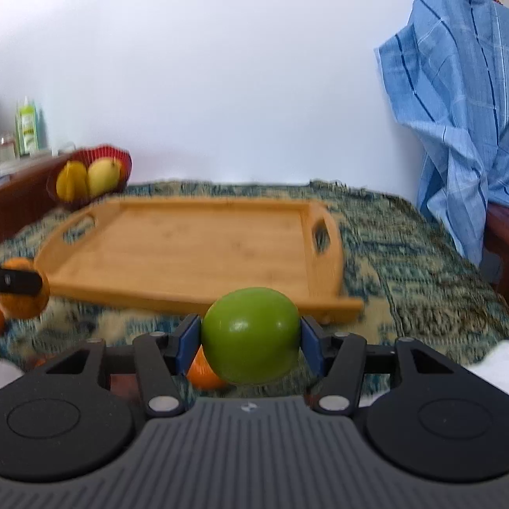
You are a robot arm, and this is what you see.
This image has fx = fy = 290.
### Estimate the green apple @ x=249, y=333's real width, not how big it looks in the image.
Options: 4.5 cm | 3.1 cm
4.5 cm

### Judging from the image, how far is the green apple @ x=249, y=333 from the tray @ x=199, y=242?
Options: 25.9 cm | 16.1 cm
25.9 cm

### Who is nearer to the camera, the tray @ x=199, y=242 or the green apple @ x=249, y=333?
Options: the tray | the green apple
the green apple

